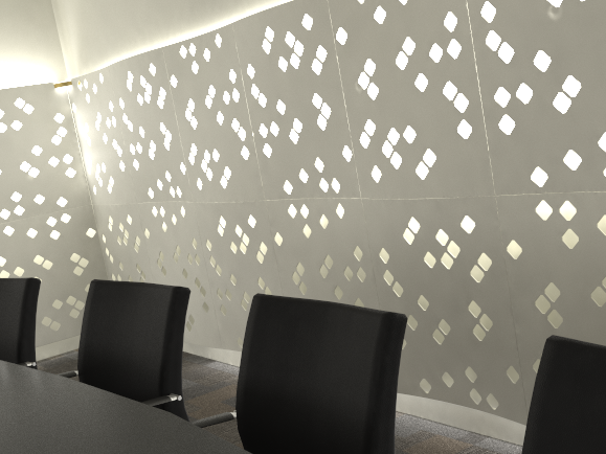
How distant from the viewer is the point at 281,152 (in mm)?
3298

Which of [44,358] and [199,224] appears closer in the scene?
[199,224]

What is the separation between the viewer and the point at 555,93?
2215mm

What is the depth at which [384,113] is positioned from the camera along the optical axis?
108 inches

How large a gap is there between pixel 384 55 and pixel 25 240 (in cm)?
270

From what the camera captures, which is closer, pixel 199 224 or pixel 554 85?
pixel 554 85

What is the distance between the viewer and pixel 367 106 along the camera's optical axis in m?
2.81

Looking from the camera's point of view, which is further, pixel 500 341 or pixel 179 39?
pixel 179 39

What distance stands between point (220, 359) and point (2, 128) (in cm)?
171

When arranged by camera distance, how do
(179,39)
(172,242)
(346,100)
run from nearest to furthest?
(346,100)
(179,39)
(172,242)

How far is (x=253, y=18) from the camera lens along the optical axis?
320 cm

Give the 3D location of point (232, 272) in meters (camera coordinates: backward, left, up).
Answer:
(-3.79, 0.28, -0.19)

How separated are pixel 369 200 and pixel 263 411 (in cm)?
135

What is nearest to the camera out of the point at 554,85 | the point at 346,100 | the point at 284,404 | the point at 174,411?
the point at 284,404

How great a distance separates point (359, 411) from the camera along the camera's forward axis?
4.58 ft

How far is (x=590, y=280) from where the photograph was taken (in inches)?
88.6

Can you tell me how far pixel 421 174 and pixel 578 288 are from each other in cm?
68

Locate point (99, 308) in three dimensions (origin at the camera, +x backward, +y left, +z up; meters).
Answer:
(-2.21, 0.48, -0.19)

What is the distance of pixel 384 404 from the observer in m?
1.37

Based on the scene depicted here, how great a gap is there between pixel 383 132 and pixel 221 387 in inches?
60.3

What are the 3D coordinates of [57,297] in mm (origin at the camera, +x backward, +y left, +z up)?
(-4838, 1271, -366)

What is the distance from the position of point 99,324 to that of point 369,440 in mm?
1019

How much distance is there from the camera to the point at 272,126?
3423 mm
